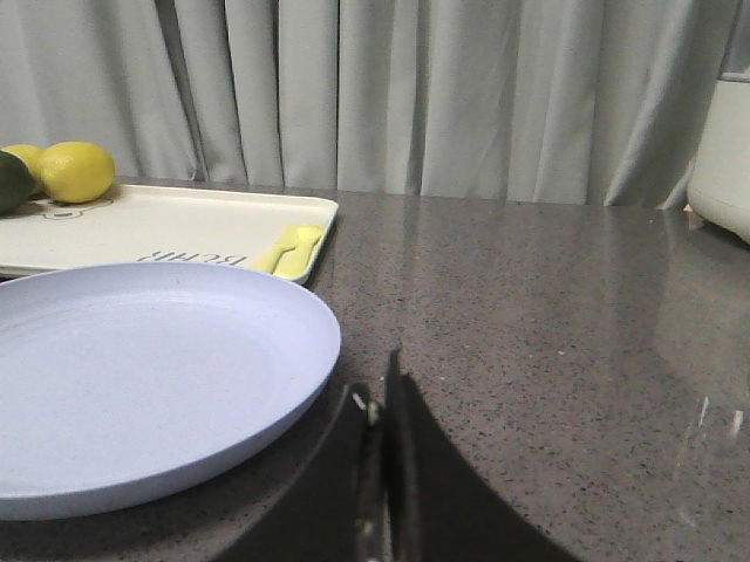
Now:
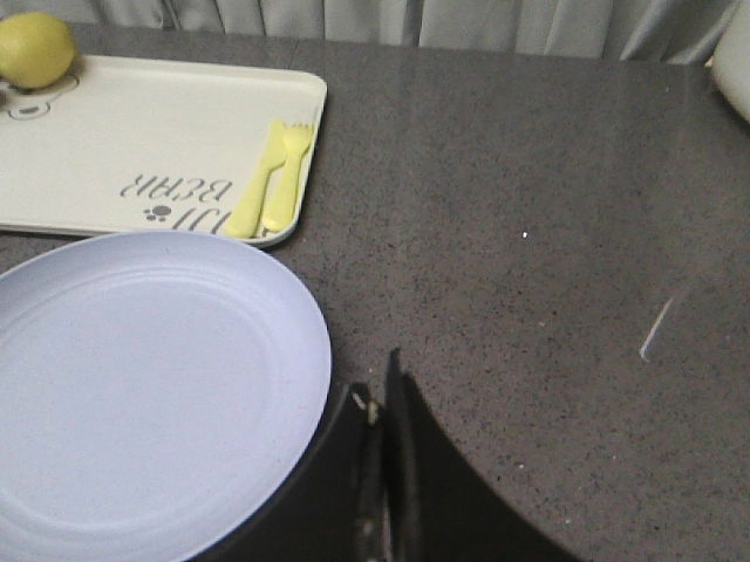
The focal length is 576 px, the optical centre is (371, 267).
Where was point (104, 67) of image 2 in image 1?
[138, 193]
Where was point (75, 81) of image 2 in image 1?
[109, 201]
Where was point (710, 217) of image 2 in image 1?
[716, 292]
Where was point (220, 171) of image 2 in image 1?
[236, 250]
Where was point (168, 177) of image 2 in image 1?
[185, 252]
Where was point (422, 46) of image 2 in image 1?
[423, 195]
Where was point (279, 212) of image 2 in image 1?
[291, 269]
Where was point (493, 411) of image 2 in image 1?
[519, 413]
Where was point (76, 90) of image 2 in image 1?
[109, 206]
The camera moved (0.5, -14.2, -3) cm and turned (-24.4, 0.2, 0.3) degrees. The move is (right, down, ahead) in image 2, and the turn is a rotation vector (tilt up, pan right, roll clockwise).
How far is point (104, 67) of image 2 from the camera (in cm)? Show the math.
In image 1: (138, 193)
Lens distortion: small
Corrected for the turn = (138, 193) rotated by (24.4, -0.2, -0.3) degrees = (96, -88)
Parallax in y = -88 − 67 = -155 px
Pixels from centre = -88 − 267 = -355 px
Depth = (focal length × move down − pixels from centre × move ahead) / parallax = (576 × (-14.2) − (-355) × (-3)) / (-155) = (-8179.2 − 1065) / (-155) = -9244.2 / (-155) = 59.6 cm
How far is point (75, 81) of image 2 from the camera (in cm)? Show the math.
In image 1: (109, 201)
Lens distortion: small
Corrected for the turn = (109, 201) rotated by (24.4, -0.2, -0.3) degrees = (64, -77)
Parallax in y = -77 − 81 = -158 px
Pixels from centre = -77 − 267 = -344 px
Depth = (focal length × move down − pixels from centre × move ahead) / parallax = (576 × (-14.2) − (-344) × (-3)) / (-158) = (-8179.2 − 1032) / (-158) = -9211.2 / (-158) = 58.3 cm
